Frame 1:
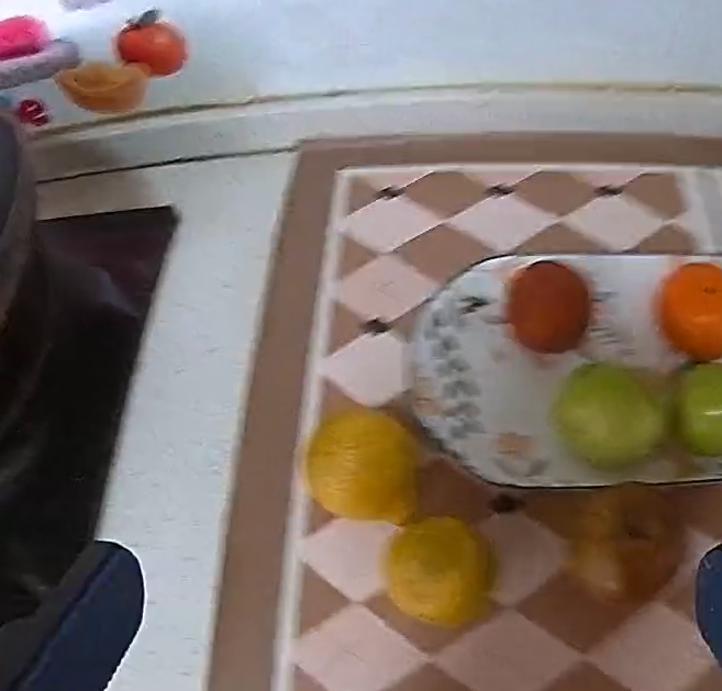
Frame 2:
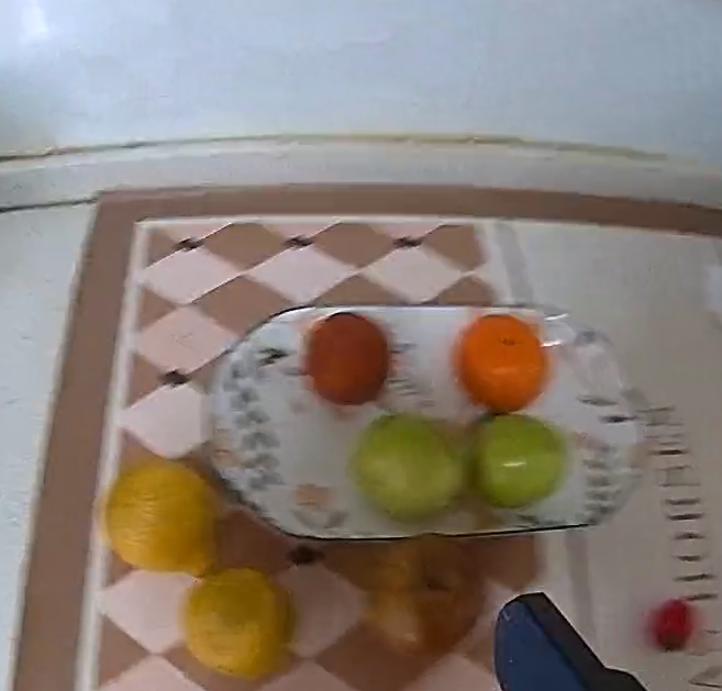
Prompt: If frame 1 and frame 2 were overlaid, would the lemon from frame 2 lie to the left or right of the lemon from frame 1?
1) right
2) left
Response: 2

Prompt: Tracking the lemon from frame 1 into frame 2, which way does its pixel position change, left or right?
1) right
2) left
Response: 2

